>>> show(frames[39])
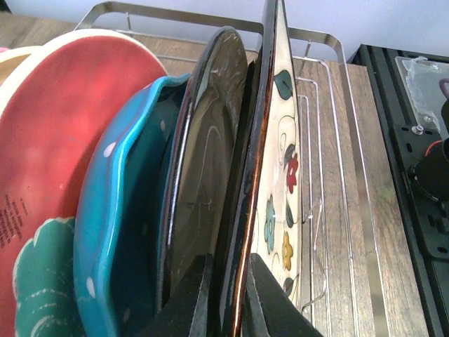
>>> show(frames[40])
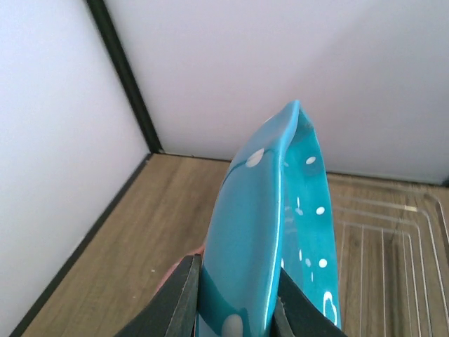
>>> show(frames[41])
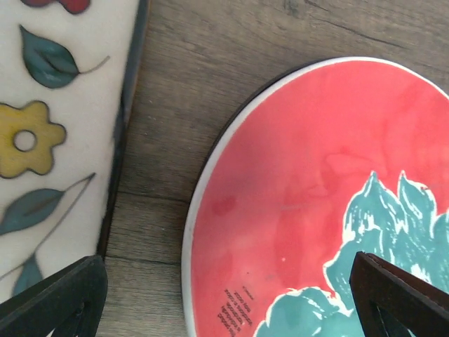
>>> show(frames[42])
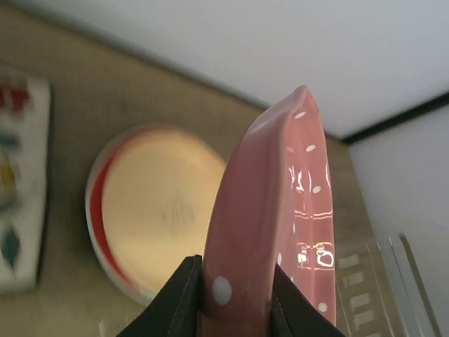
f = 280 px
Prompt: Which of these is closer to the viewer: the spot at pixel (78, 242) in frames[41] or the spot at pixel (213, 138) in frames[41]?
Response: The spot at pixel (78, 242) in frames[41].

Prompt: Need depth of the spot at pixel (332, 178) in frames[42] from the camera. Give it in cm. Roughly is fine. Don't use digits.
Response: Seventy-three centimetres.

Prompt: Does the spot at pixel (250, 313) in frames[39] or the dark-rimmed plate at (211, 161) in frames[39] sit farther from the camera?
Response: The dark-rimmed plate at (211, 161) in frames[39].

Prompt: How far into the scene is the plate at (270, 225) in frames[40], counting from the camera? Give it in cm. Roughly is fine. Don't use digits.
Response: Eight centimetres.

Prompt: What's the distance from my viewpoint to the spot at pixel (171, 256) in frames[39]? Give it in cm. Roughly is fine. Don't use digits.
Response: Eight centimetres.

